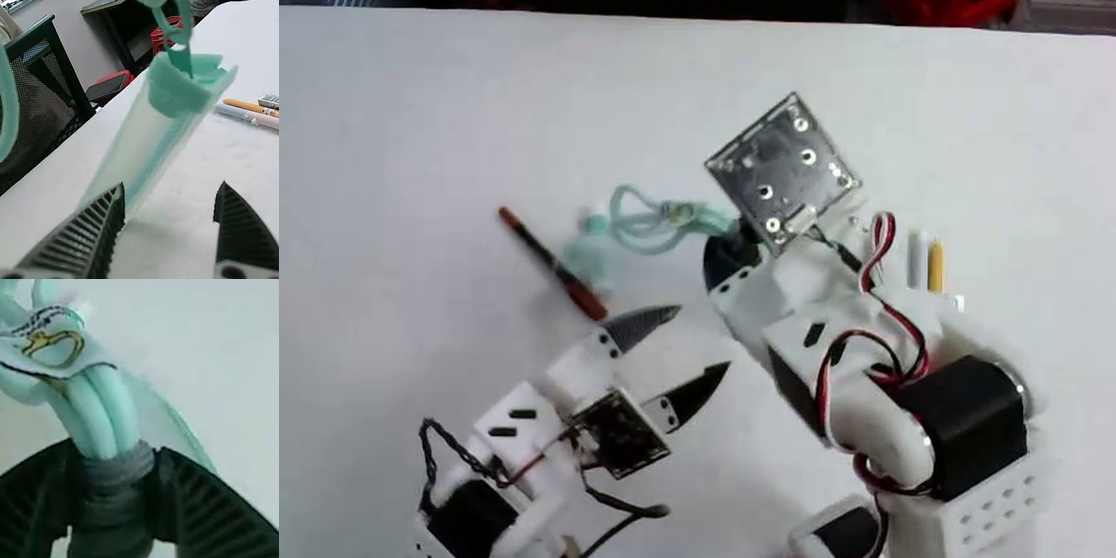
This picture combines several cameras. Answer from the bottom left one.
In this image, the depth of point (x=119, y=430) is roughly 0.126 m.
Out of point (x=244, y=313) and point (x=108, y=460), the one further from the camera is point (x=244, y=313).
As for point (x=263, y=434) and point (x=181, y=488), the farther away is point (x=263, y=434).
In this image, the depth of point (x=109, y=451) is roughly 0.126 m.
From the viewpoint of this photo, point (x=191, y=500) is 0.115 m away.
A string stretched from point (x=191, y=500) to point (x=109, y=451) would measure 0.021 m.
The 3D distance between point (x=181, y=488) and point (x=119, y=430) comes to 0.018 m.
